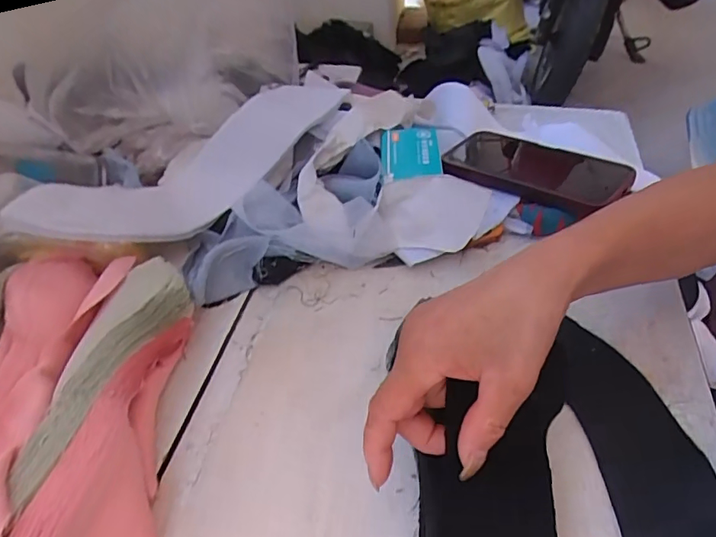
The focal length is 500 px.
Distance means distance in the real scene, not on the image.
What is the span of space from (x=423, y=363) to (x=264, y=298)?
20.3 centimetres

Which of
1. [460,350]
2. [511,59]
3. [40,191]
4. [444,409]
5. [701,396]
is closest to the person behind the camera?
[460,350]

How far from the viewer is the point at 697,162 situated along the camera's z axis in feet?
3.233

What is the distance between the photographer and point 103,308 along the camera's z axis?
354 millimetres

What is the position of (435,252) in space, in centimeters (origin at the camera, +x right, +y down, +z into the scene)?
(6.5, -1.3, 41.0)

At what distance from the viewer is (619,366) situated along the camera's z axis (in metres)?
0.336

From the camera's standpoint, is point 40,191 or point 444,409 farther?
point 40,191

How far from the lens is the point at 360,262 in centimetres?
42.0

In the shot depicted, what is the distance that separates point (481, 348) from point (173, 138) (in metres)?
0.371

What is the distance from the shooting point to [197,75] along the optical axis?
496 mm

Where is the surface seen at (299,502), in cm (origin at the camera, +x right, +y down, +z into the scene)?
(-3.4, 13.6, 29.6)

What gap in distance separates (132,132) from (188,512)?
0.366 m

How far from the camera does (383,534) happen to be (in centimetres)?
27.9

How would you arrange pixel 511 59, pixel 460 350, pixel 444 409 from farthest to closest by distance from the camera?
pixel 511 59, pixel 444 409, pixel 460 350

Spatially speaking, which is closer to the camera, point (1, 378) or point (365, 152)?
point (1, 378)

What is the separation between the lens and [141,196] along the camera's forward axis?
1.436 ft

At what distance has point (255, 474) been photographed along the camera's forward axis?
0.309 metres

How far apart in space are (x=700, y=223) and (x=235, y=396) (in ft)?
1.046

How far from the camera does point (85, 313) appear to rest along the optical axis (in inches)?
13.54

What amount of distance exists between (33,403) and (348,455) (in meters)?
0.181

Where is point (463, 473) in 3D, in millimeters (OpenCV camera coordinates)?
(54, 105, 255)

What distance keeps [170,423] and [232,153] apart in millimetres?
259
